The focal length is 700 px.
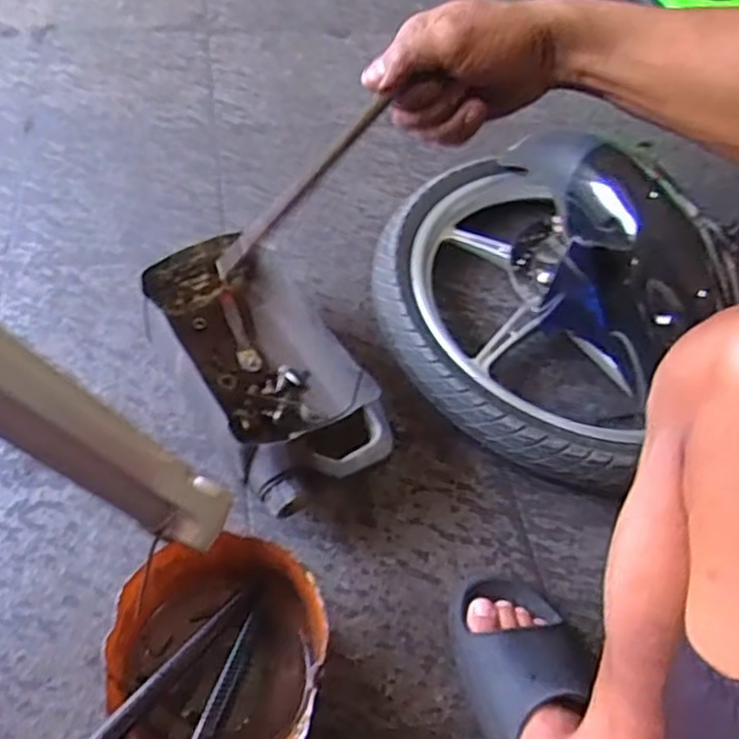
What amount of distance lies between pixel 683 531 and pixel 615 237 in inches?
17.99

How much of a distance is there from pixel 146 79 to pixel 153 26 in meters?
0.162

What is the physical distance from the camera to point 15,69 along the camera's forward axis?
111.1 centimetres

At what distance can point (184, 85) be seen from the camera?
3.788 ft

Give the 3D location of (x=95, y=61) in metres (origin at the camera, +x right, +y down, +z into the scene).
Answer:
(-0.480, -0.540, 1.158)

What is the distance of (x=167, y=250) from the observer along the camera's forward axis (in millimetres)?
939

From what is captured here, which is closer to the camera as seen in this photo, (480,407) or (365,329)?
(480,407)

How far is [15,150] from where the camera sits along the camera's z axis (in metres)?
0.998

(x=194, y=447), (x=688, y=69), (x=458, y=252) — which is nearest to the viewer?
(x=688, y=69)

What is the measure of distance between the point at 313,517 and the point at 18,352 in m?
0.552

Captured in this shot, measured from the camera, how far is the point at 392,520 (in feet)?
2.520

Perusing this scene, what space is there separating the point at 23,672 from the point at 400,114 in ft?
1.903

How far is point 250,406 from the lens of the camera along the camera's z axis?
0.797m

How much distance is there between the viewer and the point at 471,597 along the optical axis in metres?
0.712

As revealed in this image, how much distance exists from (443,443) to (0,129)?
32.56 inches

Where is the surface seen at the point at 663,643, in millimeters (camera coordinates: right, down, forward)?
(178, 169, 468)

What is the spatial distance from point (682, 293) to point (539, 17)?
0.527 metres

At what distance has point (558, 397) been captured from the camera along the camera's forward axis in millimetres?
899

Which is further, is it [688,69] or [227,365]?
[227,365]

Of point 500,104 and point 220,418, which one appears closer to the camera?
point 500,104

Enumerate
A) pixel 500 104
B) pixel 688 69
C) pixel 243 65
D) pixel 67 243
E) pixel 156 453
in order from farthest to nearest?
1. pixel 243 65
2. pixel 67 243
3. pixel 500 104
4. pixel 688 69
5. pixel 156 453

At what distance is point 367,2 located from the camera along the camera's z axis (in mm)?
1407

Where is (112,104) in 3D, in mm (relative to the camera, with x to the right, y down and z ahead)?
(-425, -438, 1097)
